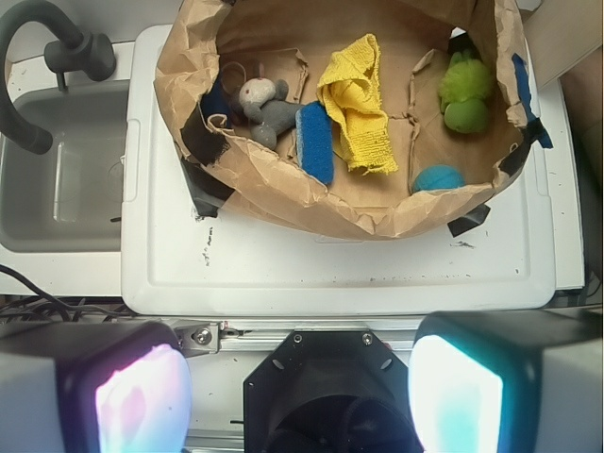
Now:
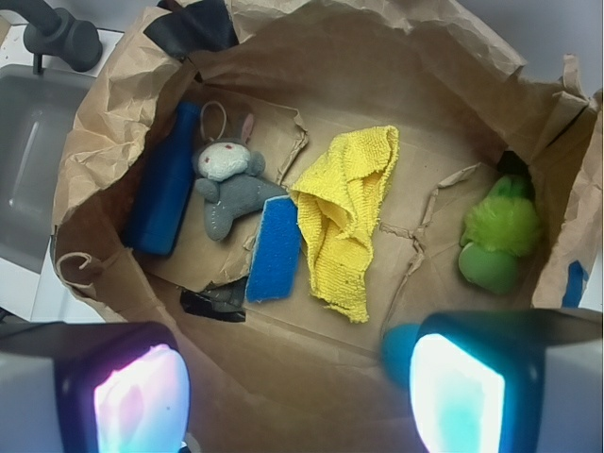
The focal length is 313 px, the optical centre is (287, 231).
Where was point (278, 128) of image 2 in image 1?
[284, 69]
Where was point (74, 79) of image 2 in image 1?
[99, 87]
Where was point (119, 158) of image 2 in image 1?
[205, 77]
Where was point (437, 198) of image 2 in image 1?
[414, 82]
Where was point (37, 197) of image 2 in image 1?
[79, 205]
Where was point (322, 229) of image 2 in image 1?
[345, 117]
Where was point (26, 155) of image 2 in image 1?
[58, 174]
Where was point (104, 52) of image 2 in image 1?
[117, 61]
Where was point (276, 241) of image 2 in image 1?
[314, 135]
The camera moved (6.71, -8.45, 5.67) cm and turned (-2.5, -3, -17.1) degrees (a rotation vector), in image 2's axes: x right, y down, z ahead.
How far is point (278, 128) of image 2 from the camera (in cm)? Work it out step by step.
Same point in image 1: (284, 69)
Lens distortion: small
Without the rotation = (284, 69) rotated by (2.5, 3, 17.1) degrees = (352, 60)
Parallax in x = 352 − 278 = 74 px
Pixels from centre = 352 − 287 = 65 px
Depth = (focal length × move right − pixels from centre × move ahead) / parallax = (313 × 6.71 − 65 × 5.67) / 74 = (2100.23 − 368.55) / 74 = 1731.68 / 74 = 23.4 cm
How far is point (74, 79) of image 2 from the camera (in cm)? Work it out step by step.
Same point in image 1: (99, 87)
Lens distortion: too large to triangulate
Depth ≈ 28.6 cm
